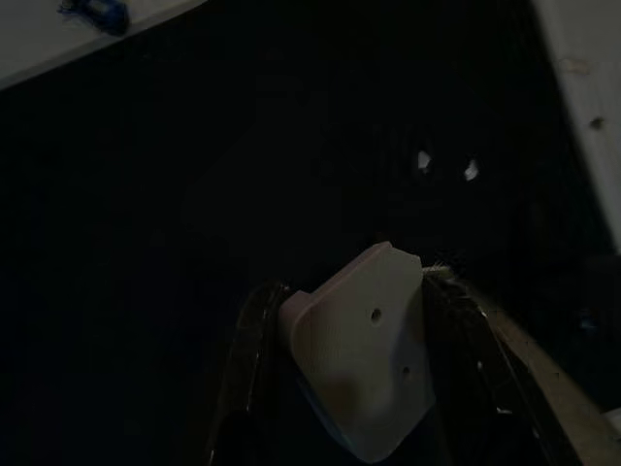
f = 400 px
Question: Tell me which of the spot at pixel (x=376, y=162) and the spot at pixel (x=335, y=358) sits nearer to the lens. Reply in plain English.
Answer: Should be the spot at pixel (x=335, y=358).

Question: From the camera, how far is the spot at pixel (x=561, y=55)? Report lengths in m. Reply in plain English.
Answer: Its depth is about 0.669 m.

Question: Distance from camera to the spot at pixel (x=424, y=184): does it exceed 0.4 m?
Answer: yes

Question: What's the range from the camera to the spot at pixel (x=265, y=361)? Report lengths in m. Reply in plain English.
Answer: Close to 0.077 m.

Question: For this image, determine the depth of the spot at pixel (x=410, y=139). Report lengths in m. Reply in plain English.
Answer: I'd estimate 0.668 m.

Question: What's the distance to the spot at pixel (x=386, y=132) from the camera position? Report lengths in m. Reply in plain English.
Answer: Roughly 0.669 m from the viewpoint.

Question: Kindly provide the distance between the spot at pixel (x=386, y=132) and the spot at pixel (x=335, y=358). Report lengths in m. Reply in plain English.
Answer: Around 0.619 m.

